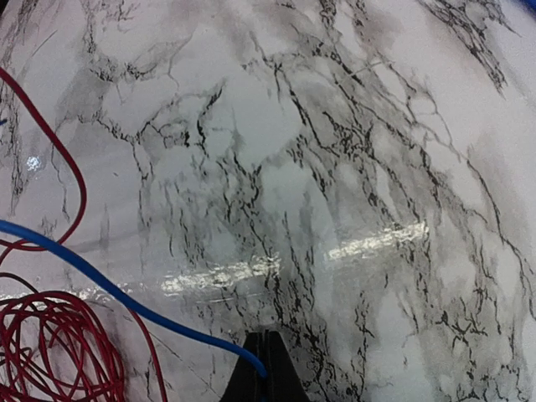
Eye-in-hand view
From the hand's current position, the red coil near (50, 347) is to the left.
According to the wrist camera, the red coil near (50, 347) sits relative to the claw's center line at 2.8 cm down.
